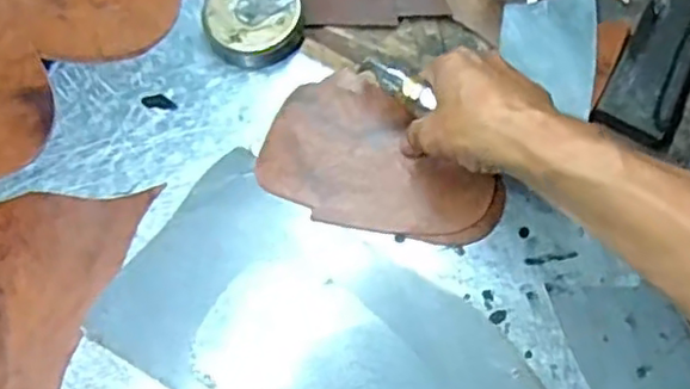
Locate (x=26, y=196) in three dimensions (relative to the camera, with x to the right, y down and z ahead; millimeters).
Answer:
(-231, 1, 553)

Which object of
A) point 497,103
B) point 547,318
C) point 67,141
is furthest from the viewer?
point 67,141

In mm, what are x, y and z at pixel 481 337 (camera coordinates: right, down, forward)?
(88, 92, 500)

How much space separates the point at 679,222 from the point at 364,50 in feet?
1.045

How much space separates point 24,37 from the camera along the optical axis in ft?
1.984

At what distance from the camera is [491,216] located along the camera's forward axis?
0.532m

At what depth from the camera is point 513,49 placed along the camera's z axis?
61.2 cm

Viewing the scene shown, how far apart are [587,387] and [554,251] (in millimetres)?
89

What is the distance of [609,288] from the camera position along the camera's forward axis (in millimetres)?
503

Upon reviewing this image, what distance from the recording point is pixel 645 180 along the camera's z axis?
1.283 feet

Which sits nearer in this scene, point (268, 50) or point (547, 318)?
point (547, 318)

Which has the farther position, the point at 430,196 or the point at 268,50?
the point at 268,50

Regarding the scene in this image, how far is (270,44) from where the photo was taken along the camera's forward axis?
0.582 m

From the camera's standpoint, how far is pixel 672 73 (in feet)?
1.951

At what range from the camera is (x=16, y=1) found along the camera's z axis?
619 mm

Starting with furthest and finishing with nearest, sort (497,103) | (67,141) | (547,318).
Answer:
(67,141) > (547,318) > (497,103)

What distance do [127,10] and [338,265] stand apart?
10.96 inches

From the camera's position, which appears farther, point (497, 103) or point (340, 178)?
point (340, 178)

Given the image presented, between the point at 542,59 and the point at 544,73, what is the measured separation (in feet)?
0.041

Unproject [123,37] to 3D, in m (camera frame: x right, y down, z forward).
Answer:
(-0.176, -0.125, 0.609)

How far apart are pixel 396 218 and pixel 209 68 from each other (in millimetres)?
195

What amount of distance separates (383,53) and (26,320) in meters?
0.337

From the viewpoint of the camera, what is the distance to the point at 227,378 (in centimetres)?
49.5
